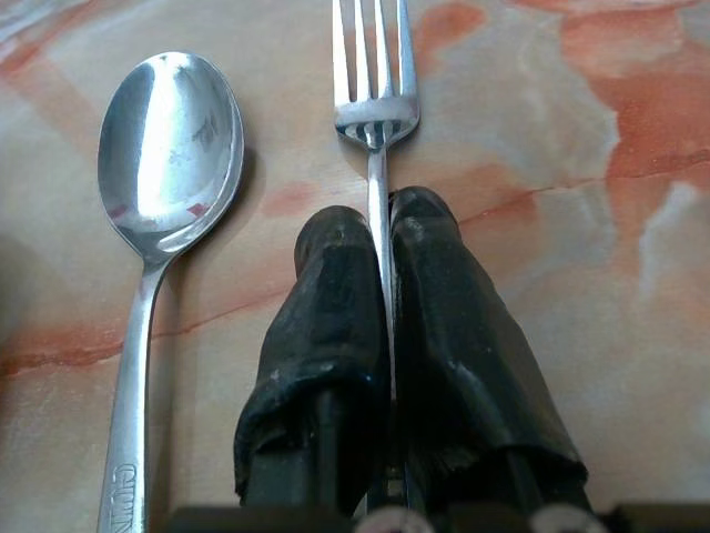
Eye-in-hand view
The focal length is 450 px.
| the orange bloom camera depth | no orange bloom in this image |
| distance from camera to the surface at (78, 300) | 11.6 cm |
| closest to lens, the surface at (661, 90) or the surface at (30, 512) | the surface at (30, 512) |
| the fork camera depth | 13.2 cm |
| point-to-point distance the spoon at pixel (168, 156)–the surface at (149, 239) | 2.1 cm |
